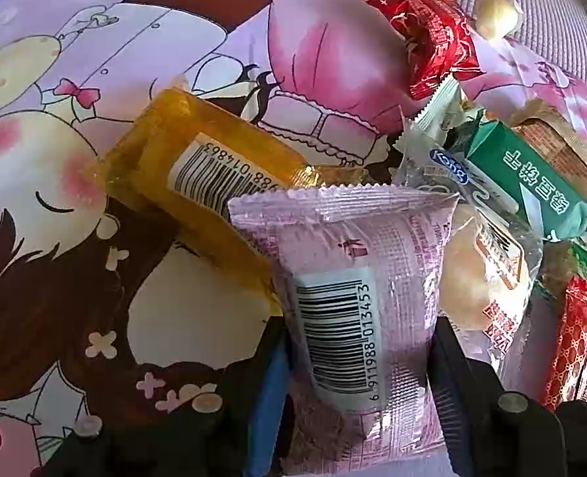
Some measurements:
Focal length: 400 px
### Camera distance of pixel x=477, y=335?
~13.5 centimeters.

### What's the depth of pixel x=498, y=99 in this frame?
~24.7 centimeters.

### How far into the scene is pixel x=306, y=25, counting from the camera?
~23.0 centimeters.

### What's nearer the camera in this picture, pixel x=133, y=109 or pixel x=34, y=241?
Pixel x=34, y=241.

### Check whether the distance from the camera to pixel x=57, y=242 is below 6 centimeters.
Nope.

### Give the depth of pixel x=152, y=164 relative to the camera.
~13.2 centimeters.

